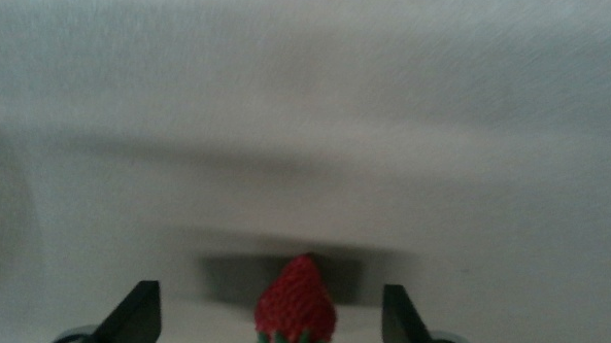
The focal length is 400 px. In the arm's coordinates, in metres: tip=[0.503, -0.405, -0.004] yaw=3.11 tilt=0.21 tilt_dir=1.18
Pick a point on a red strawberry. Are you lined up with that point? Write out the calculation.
Red strawberry: at (295, 312)
Where the gripper would land: (271, 308)
Offset right in the image ~ 0.011 m
Offset up in the image ~ 0.016 m
Image right, in the arm's axes = (cos(yaw), sin(yaw)) = (cos(3.11), sin(3.11)) = (-1.000, 0.032)
Image up, in the arm's axes = (-sin(yaw), cos(yaw)) = (-0.032, -1.000)
Move = offset right * image right + offset up * image up = 0.011 * (-1.000, 0.032) + 0.016 * (-0.032, -1.000) = (-0.012, -0.016) m
New position = tip + move = (0.503, -0.405) + (-0.012, -0.016) = (0.491, -0.421) m
Distance to move = sqrt((-0.012)**2 + (-0.016)**2) = 0.02000 m
Lined up (within 0.02 m)? 0.02000 >= 0.02, so no
